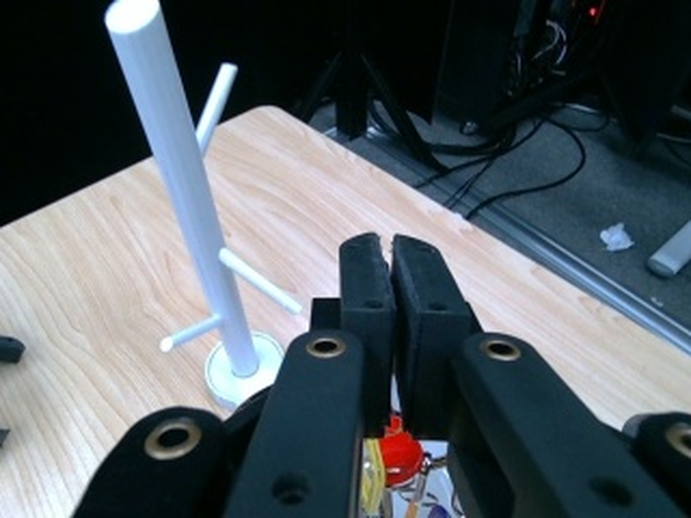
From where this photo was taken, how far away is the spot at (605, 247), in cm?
129.8 cm or so.
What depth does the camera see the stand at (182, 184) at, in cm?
20.9 cm from the camera.
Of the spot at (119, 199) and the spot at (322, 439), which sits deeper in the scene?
The spot at (119, 199) lies farther out.
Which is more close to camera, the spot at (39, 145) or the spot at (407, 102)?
The spot at (39, 145), by the look of it.
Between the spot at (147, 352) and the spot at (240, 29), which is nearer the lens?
That's the spot at (147, 352).
